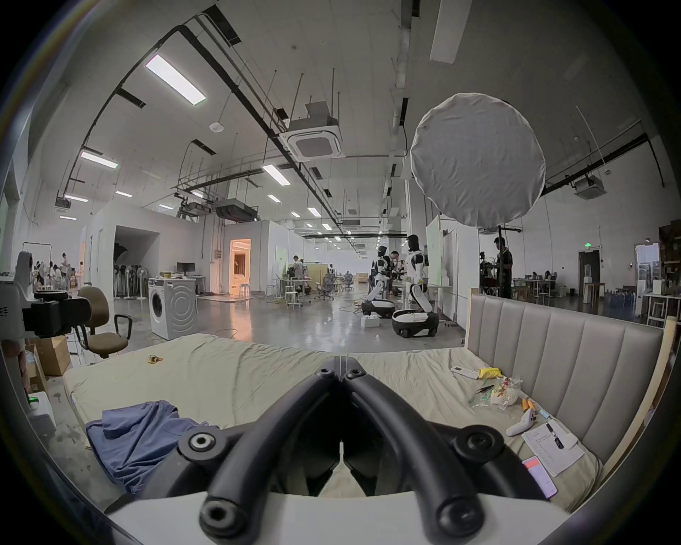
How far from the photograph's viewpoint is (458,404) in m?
0.543

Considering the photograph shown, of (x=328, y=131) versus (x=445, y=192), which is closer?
(x=445, y=192)

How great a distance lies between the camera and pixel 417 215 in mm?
5910

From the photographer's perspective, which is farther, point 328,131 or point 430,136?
point 328,131

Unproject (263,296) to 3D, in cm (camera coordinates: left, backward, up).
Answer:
(285.6, -706.7, -88.0)

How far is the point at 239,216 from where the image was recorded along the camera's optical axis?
688.4 cm

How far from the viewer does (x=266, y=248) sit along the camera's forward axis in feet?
23.644

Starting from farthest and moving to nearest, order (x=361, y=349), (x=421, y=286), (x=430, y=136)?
(x=421, y=286), (x=361, y=349), (x=430, y=136)

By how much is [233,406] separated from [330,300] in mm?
6167

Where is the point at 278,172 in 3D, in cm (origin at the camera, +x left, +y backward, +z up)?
(153.1, -441.2, 244.8)

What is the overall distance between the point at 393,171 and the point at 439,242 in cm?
438.7

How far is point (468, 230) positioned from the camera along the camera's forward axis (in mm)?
2643

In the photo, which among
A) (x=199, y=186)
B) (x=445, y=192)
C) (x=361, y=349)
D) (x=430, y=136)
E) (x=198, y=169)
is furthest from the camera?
(x=198, y=169)

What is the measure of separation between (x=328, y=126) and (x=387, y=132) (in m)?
3.397

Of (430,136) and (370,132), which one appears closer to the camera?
(430,136)

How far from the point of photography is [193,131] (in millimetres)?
4023

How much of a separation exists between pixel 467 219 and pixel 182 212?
867.3 cm

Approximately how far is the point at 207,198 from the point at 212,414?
342.76 inches

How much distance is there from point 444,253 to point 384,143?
13.750ft

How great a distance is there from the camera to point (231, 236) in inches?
293.59

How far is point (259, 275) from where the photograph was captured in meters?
7.228

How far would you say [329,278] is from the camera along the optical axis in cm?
716.4

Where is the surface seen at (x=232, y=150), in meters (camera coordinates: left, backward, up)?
(3.747, -5.522, 4.230)
